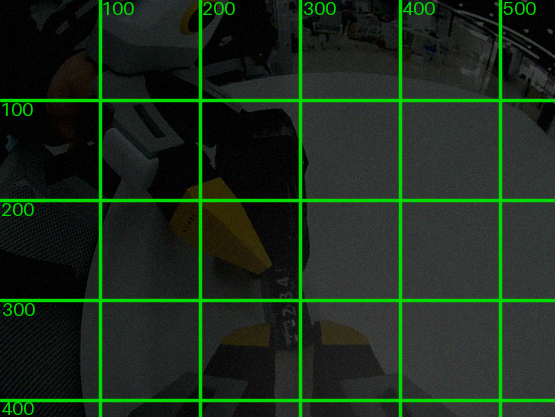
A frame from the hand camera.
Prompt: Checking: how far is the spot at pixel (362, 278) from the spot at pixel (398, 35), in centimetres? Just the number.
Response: 454.9

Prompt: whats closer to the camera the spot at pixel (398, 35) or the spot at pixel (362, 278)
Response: spot at pixel (362, 278)

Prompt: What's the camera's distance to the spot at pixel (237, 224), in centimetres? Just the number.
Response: 9.3

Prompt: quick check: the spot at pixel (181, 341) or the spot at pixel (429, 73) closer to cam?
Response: spot at pixel (181, 341)

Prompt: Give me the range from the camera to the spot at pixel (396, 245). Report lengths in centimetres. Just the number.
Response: 14.9

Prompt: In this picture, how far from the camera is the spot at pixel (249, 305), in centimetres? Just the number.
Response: 13.7

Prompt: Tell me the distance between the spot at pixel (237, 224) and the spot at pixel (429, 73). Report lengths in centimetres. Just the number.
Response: 393.0

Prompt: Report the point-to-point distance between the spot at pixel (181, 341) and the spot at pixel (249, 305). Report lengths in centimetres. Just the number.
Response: 5.7

